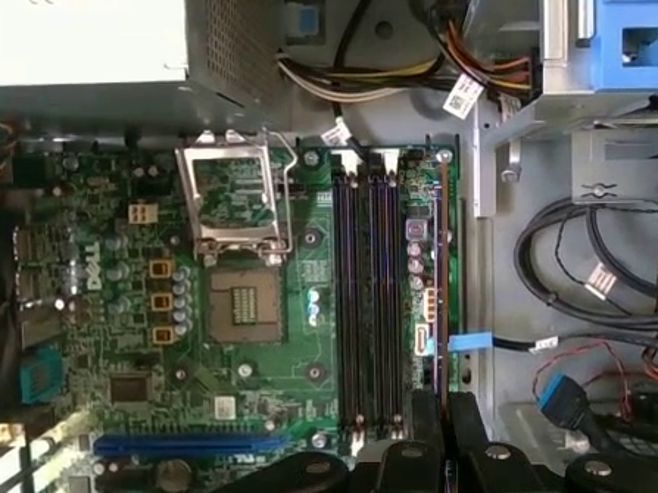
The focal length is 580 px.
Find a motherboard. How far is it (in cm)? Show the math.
Location: (225, 340)
Edges: (32, 357), (448, 333)
Span in pixels = √((448 - 32)² + (357 - 333)²) = 417 px
True span ≈ 22.3 cm
Depth = focal length · true span / span in pixels = 580 · 22.3 / 417 = 31.0 cm
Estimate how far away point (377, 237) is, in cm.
31.3
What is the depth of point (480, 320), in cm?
33.4
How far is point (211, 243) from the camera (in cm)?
31.5
